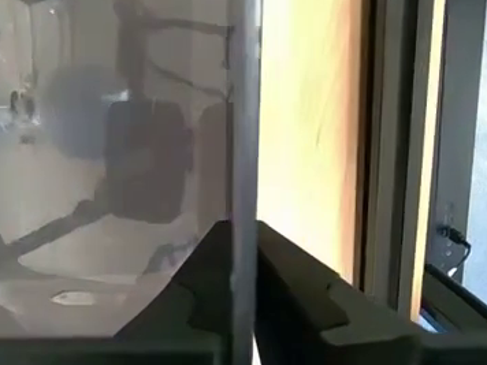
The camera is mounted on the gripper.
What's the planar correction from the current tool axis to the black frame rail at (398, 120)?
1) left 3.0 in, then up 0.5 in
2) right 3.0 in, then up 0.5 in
2

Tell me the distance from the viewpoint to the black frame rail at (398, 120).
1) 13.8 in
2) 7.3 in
2

